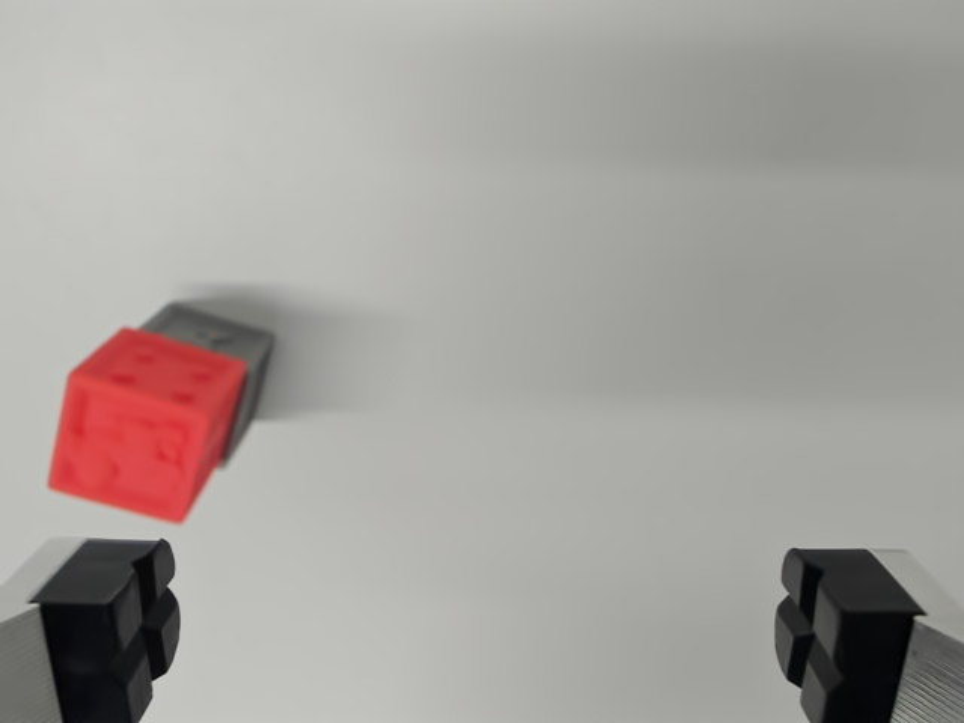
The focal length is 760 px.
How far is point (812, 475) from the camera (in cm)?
44.2
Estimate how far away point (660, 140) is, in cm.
37.3
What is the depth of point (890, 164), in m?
0.381
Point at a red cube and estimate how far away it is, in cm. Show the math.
Position in the image: (152, 399)
Edge pixels: (122, 506), (167, 337)
Size in the image = sqrt((167 - 122)**2 + (506 - 337)**2) = 175 px
True size ~ 7.5 cm
Distance = focal length * true size / size in the image = 760 * 7.5 / 175 = 32.6 cm
